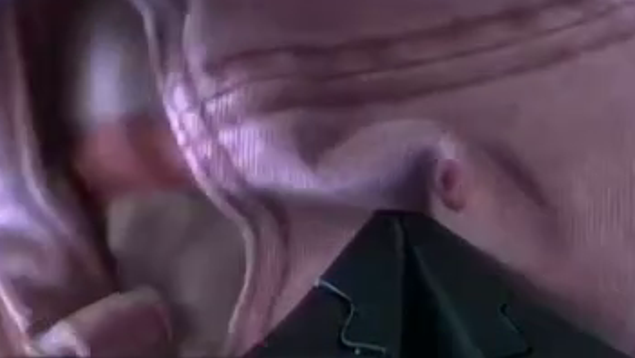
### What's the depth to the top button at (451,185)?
9.7 cm

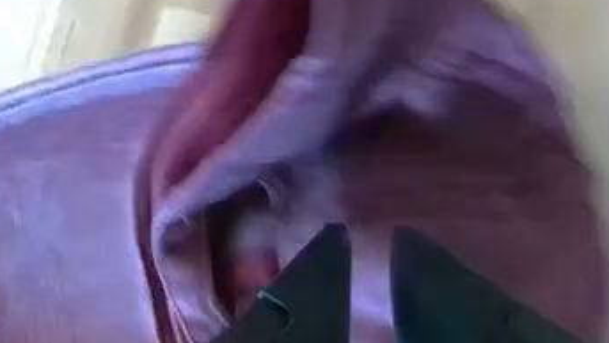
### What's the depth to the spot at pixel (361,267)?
15.6 cm

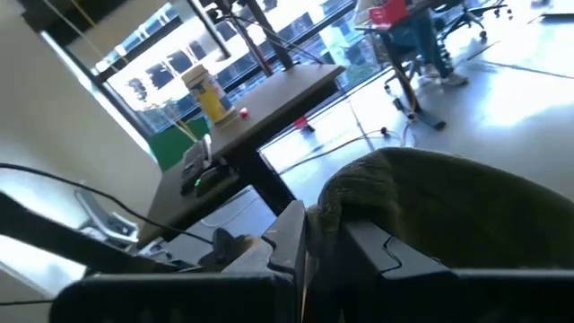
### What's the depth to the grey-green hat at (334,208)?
9.0 cm

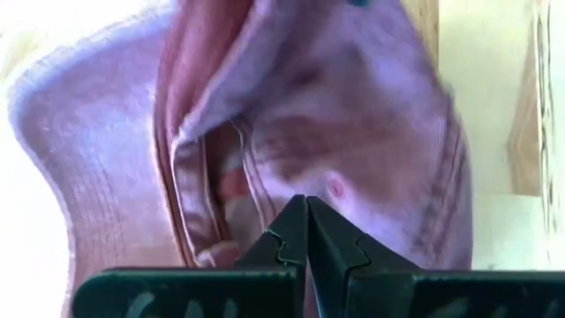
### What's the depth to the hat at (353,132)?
13.6 cm

